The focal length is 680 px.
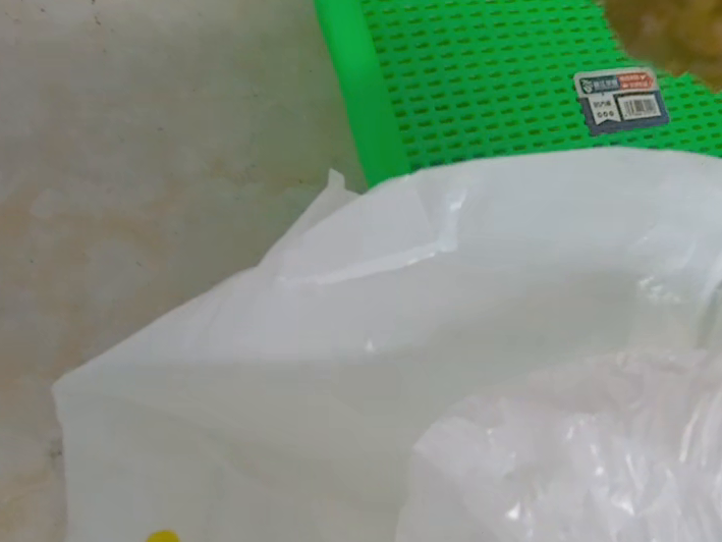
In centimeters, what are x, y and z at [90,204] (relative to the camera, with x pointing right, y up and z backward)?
(-10.6, 2.3, -30.7)

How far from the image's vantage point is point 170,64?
0.332 metres

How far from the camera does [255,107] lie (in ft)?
1.093

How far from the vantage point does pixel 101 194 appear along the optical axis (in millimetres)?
309

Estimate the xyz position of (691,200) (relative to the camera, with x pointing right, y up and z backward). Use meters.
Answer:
(0.075, 0.015, -0.145)

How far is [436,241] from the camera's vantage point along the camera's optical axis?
14.5 cm

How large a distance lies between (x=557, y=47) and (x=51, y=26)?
0.243 meters

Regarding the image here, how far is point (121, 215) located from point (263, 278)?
6.97 inches

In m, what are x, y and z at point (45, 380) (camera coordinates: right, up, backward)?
(-0.115, -0.041, -0.282)

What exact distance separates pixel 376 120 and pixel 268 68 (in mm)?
123

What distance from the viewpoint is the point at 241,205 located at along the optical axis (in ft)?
1.041

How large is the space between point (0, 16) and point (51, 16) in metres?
0.018

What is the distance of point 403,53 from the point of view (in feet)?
1.151

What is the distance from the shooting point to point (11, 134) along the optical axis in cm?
31.0

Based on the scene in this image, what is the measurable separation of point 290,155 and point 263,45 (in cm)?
5.3

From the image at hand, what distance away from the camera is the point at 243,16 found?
13.64 inches

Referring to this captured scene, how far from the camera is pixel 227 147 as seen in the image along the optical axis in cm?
32.5
